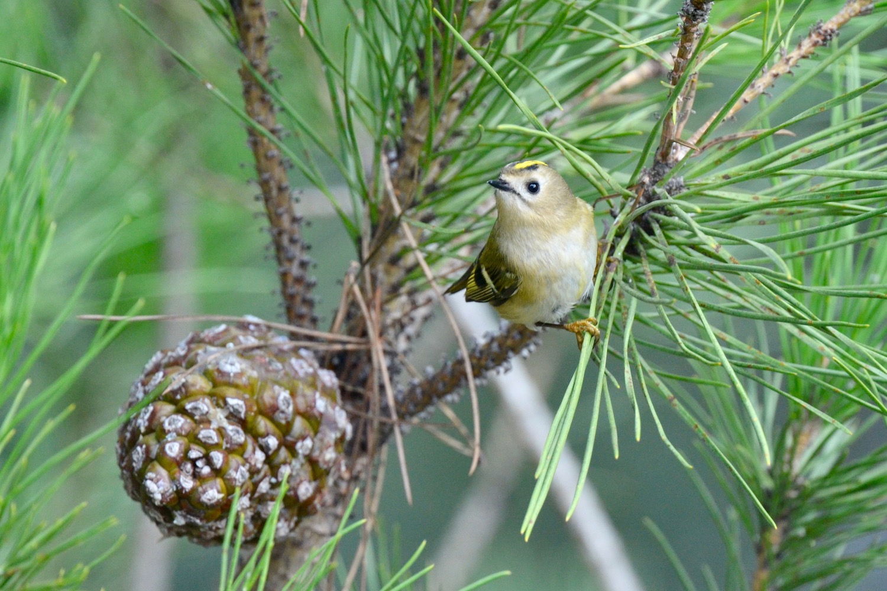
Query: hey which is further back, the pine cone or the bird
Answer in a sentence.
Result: The bird is further.
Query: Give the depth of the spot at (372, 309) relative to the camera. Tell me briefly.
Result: About 44.7 cm.
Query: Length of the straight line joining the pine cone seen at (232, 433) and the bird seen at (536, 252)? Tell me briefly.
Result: Approximately 14.8 cm.
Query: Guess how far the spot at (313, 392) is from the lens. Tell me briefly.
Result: About 41.1 cm from the camera.
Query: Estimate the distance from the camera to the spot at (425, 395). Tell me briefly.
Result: Estimated at 44.9 cm.
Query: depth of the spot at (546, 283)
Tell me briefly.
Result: About 44.5 cm from the camera.
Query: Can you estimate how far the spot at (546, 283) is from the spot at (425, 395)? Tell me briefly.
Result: Roughly 6.6 cm.
